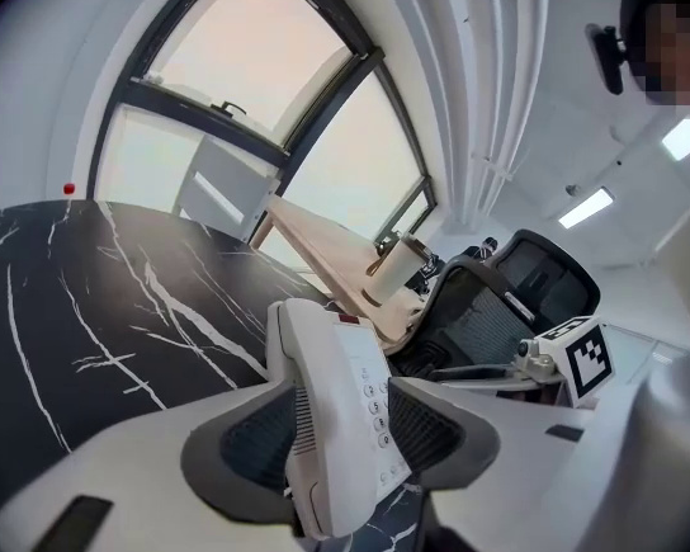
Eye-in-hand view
Estimate, in the real 3D scene, the distance from the spot at (x=492, y=215) to the spot at (x=212, y=159). Reply in plain English. roughly 415.1 centimetres
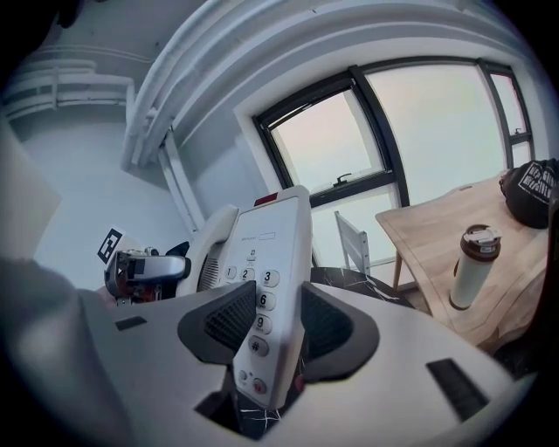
Estimate, in the real 3D scene, the distance from the telephone @ (x=262, y=253) to the spot at (x=381, y=270). Reply in plain English. roughly 144.1 centimetres
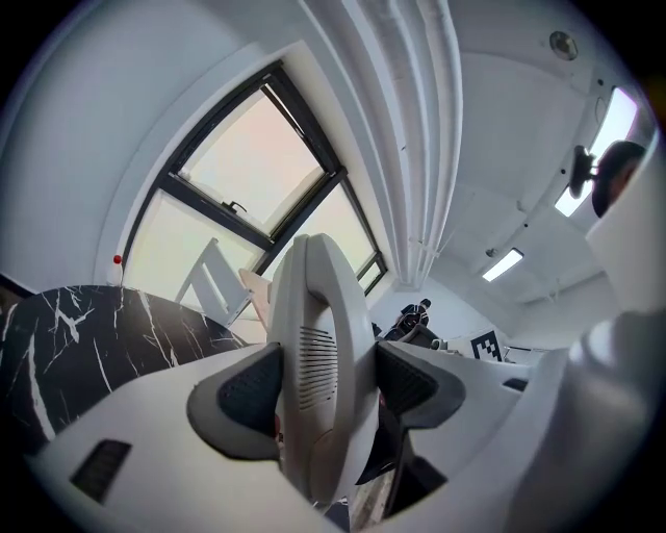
Estimate, in the real 3D scene, the distance from the spot at (x=413, y=211) to the spot at (x=437, y=205). Reply in plain English. roughly 29.3 centimetres
